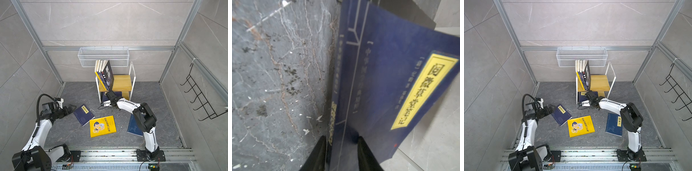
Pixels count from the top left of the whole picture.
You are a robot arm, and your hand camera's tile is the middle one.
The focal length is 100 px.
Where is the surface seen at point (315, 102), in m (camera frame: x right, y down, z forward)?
(-0.042, 0.022, 0.128)

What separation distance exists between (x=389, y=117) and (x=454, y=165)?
38.0 centimetres

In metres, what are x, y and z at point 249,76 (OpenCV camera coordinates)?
(-0.083, -0.007, 0.078)

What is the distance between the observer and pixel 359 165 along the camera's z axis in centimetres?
8.1

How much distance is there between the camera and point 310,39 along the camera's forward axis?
0.10m

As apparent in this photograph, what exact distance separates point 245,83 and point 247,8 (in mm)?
54

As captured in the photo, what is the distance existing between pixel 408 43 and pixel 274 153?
0.18 m

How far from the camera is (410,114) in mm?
132

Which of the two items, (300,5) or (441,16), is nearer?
(300,5)

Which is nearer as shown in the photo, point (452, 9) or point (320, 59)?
point (320, 59)

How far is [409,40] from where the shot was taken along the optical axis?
7.4 cm

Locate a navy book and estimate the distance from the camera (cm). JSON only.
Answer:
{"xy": [395, 74], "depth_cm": 8.5}

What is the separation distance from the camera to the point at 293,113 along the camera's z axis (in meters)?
0.12

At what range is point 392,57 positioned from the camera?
7.4cm

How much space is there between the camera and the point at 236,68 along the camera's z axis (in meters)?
0.07

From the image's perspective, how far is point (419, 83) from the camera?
105 millimetres

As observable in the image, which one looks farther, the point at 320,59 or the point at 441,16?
the point at 441,16
